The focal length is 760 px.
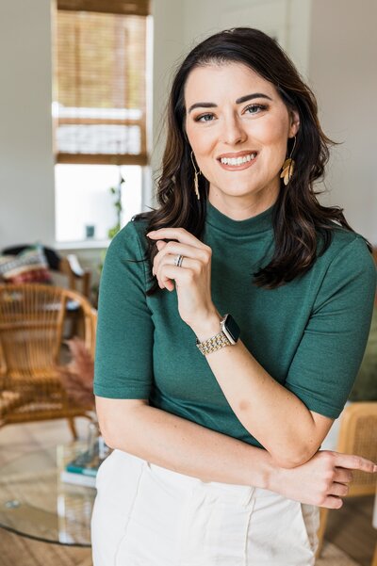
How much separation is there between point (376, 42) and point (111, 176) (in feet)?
8.56

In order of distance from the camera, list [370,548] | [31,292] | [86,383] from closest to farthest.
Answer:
[86,383] < [370,548] < [31,292]

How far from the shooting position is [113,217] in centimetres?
692

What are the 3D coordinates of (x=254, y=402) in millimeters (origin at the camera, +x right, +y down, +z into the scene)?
(102, 183, 1162)

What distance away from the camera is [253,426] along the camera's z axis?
1.18m

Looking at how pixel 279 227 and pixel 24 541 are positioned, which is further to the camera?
pixel 24 541

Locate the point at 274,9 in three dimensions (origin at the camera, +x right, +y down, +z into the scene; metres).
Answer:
(0.63, -2.01, 5.58)

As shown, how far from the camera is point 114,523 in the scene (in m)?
1.31

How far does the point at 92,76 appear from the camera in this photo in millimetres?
6586

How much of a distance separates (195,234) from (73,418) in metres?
2.71

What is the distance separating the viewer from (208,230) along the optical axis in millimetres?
1342

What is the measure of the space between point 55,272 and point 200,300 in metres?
5.42

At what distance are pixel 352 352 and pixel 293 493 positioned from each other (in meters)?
0.25

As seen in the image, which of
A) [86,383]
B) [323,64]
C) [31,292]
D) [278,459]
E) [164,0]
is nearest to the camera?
[278,459]

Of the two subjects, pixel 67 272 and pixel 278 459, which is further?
pixel 67 272

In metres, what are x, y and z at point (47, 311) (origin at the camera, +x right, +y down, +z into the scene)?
(-0.81, 0.16, 4.36)

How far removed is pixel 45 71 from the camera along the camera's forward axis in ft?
20.7

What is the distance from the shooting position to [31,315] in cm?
389

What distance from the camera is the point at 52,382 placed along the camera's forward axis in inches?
146

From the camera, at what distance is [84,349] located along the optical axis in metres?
2.55

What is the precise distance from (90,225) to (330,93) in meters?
2.44

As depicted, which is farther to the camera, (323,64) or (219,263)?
(323,64)

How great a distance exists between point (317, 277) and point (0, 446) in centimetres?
325
